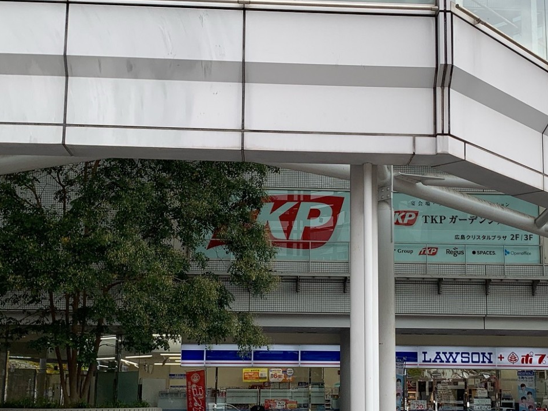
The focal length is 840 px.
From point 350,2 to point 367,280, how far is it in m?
2.94

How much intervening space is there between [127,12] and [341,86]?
234cm

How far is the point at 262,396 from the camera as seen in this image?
957 inches

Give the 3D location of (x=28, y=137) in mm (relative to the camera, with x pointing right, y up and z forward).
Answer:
(-2491, 682, 8797)

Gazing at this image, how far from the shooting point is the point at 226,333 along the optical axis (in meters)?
16.2

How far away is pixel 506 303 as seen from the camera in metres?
22.8

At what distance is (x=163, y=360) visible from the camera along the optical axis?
2416 centimetres

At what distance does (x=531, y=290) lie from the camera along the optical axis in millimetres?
22904

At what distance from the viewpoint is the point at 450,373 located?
25.0 metres

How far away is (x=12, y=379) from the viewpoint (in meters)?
23.4

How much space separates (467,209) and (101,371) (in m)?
13.2

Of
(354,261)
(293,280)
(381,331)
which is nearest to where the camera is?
(354,261)

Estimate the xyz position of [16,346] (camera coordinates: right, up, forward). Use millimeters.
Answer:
(-7074, -3922, 23403)

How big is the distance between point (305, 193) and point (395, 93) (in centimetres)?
1395

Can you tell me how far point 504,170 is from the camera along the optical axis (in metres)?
9.55

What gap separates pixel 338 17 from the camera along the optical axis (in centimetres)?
895

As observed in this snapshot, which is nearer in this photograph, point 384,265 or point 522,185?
point 522,185

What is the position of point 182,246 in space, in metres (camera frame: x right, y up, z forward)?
(-1.76, -0.80, 16.49)

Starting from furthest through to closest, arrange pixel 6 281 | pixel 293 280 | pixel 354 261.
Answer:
pixel 293 280 > pixel 6 281 > pixel 354 261

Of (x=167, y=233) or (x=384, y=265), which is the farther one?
(x=167, y=233)

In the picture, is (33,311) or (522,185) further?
(33,311)

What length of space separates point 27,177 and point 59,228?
1.56 m

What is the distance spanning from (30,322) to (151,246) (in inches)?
223
